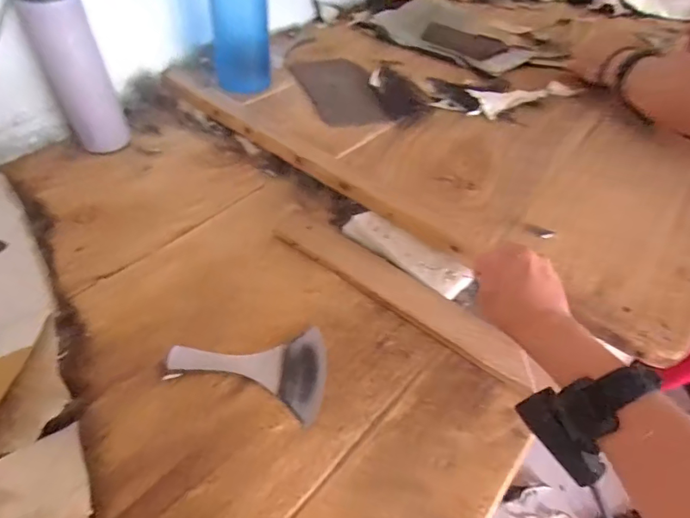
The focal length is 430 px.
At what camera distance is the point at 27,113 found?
575mm

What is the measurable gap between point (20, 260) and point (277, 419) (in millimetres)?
331

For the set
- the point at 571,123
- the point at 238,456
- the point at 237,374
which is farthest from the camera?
the point at 571,123

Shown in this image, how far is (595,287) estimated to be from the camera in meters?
0.443

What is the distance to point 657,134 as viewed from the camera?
66.9cm

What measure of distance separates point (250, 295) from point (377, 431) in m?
0.186

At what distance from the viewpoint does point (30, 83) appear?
560 millimetres

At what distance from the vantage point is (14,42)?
522mm

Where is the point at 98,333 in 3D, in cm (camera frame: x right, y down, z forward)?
(-23.1, 7.0, 40.7)

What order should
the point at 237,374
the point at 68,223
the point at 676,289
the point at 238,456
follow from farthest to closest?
the point at 68,223, the point at 676,289, the point at 237,374, the point at 238,456

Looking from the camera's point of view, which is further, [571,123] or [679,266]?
[571,123]

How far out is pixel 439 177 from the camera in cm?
55.7

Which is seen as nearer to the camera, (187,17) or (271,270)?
(271,270)

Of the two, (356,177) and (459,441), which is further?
(356,177)

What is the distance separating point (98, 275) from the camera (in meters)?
0.467

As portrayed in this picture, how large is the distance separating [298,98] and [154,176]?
0.242 meters

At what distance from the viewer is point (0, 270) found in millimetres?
448

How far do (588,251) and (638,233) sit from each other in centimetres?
8.5

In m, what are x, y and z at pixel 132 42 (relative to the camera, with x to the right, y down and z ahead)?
(-0.304, -0.311, 0.622)

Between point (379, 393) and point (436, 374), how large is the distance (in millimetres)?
59

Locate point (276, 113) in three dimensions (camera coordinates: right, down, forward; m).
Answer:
(-0.100, -0.213, 0.634)

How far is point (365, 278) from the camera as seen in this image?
18.72 inches

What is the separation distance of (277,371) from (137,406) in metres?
0.120
